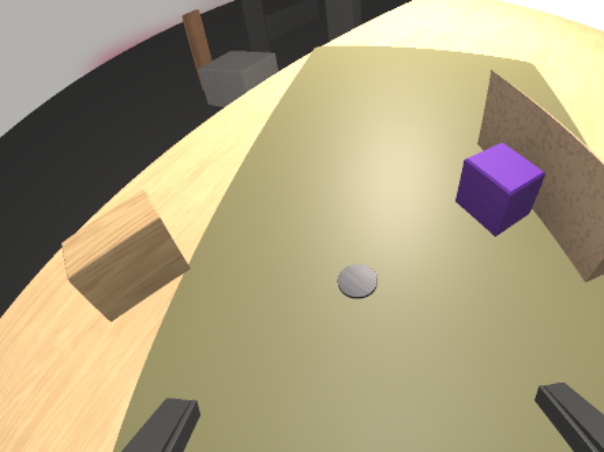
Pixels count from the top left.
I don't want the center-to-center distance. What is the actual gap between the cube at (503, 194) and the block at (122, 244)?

roughly 16.9 cm

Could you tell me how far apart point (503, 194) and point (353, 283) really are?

roughly 9.5 cm

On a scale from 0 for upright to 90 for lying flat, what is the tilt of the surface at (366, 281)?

roughly 90 degrees

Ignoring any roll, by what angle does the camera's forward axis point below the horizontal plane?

roughly 46 degrees

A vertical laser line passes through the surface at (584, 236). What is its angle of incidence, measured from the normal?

roughly 90 degrees

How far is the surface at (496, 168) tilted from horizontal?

roughly 0 degrees

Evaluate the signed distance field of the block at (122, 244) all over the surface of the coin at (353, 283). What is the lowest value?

roughly 8.8 cm

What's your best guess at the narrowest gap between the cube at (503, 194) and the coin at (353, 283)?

roughly 7.5 cm

